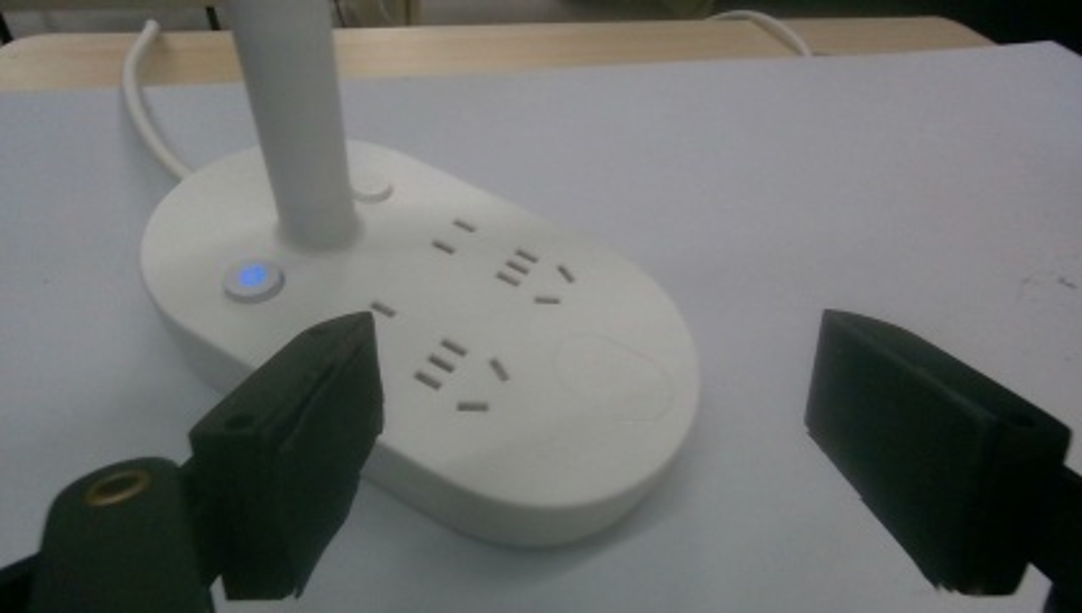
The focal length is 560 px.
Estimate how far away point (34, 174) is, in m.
0.216
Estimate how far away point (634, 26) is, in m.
0.438
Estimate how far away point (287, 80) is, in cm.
13.0
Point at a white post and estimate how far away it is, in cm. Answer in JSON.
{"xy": [284, 42], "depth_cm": 12.3}
